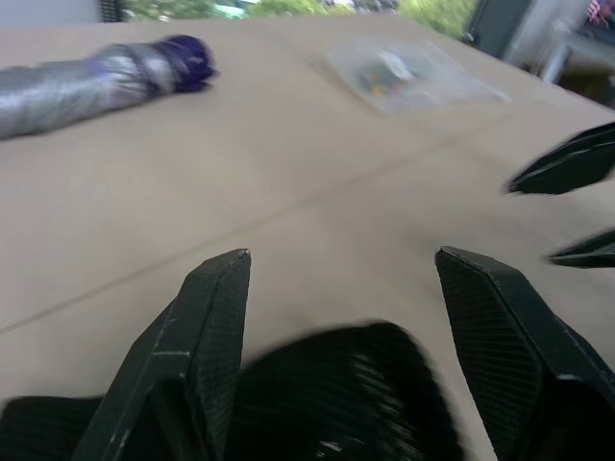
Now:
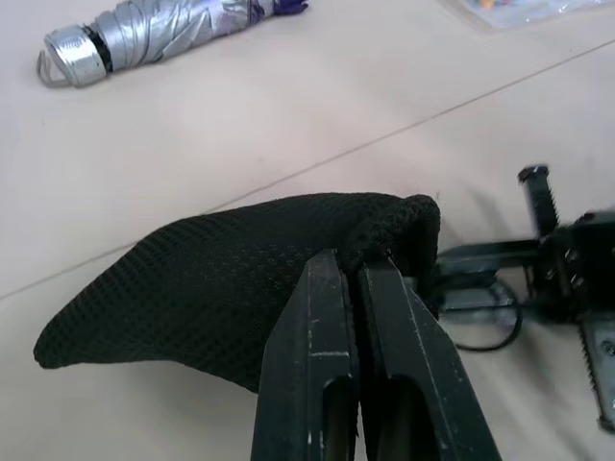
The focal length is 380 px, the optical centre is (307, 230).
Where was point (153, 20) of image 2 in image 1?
[34, 92]
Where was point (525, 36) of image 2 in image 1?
[409, 121]
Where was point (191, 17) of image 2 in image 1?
[81, 91]
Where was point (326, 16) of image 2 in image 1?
[226, 96]
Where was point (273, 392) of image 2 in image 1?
on the gripper
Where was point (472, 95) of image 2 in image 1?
[363, 173]
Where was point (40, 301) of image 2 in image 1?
out of view
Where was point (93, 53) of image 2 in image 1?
out of view
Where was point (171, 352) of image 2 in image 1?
out of view
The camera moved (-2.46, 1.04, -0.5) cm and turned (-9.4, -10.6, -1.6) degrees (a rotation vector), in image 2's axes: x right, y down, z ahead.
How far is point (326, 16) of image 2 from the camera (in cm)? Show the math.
In image 1: (226, 96)
Lens distortion: small
With the camera's turn undone = (226, 96) rotated by (9.4, 10.6, 1.6) degrees = (299, 23)
Disparity in x = 299 − 326 = -27 px
Pixels from centre = 299 − 307 = -8 px
Depth = (focal length × move right − pixels from centre × move ahead) / disparity = (380 × (-2.46) − (-8) × (-0.5)) / (-27) = (-934.8 − 4) / (-27) = -938.8 / (-27) = 34.8 cm
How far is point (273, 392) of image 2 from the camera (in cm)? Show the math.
In image 1: it moves with the camera, so can't triangulate
Estimated depth ≈ 5.7 cm
